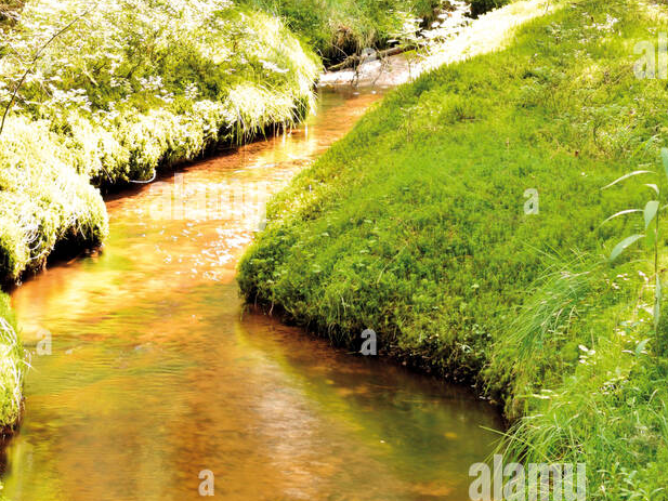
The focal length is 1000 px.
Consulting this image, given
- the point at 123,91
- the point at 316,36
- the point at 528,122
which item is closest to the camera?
the point at 528,122

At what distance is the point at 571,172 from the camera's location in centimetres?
953

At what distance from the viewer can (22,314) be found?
9.25 meters

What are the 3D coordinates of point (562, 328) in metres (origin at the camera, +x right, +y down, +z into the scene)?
(1.68, 0.58, 7.74)

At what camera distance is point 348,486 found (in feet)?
22.4

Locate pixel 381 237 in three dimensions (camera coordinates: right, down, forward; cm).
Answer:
(43, -12, 943)

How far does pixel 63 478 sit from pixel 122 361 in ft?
6.47

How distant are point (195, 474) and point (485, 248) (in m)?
3.54

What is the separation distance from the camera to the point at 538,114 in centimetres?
1079

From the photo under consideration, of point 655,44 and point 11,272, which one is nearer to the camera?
point 11,272

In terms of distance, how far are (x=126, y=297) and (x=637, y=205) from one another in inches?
189

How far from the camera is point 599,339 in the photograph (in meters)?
7.16

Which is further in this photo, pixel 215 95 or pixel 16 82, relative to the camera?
pixel 215 95

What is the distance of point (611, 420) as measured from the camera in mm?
6267

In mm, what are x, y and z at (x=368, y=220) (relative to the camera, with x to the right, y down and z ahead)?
(319, -291, 9768)

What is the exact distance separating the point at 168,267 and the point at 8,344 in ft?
11.3

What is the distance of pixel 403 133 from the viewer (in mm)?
11210

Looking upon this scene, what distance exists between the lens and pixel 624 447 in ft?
19.7

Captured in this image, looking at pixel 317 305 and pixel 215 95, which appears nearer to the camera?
pixel 317 305

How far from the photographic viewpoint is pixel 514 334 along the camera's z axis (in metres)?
8.05

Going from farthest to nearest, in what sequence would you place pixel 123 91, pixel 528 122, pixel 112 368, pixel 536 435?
1. pixel 123 91
2. pixel 528 122
3. pixel 112 368
4. pixel 536 435

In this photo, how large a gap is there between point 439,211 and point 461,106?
2209 millimetres

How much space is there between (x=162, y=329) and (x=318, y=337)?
145cm
